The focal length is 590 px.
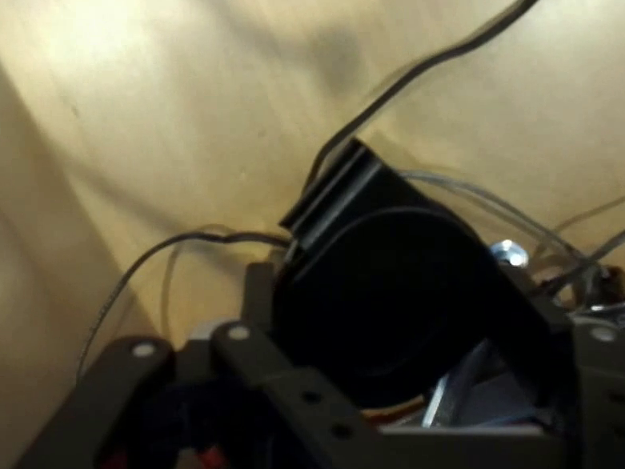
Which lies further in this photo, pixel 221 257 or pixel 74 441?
pixel 221 257

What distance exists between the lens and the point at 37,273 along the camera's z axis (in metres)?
0.173

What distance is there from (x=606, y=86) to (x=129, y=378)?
0.138 meters

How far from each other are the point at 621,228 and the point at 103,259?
14.9 centimetres

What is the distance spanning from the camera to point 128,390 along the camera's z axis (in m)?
0.100

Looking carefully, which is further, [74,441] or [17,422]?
[17,422]

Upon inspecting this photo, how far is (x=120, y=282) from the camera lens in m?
0.175

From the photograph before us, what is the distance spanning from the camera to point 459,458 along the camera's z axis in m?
0.092

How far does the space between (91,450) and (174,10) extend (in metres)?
0.113

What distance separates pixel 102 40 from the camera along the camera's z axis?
0.155m

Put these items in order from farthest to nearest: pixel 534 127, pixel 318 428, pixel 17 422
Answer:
pixel 534 127 → pixel 17 422 → pixel 318 428

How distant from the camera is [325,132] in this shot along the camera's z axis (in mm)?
162

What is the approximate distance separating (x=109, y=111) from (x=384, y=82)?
2.99 inches

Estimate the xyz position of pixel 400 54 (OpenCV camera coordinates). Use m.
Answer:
(0.023, -0.048, 0.156)

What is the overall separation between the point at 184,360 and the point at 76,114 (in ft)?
0.272

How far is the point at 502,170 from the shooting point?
0.543 ft

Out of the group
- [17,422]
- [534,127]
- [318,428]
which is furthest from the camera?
[534,127]

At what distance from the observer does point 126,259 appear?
17.3 cm

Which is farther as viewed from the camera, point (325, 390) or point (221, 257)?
point (221, 257)

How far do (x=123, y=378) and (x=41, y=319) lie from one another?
76 mm

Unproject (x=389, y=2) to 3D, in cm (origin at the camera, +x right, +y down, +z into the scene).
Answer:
(1.9, -6.0, 15.2)

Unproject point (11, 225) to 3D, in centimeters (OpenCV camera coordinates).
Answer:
(-9.0, -0.3, 17.0)

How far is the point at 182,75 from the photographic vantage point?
0.158 m
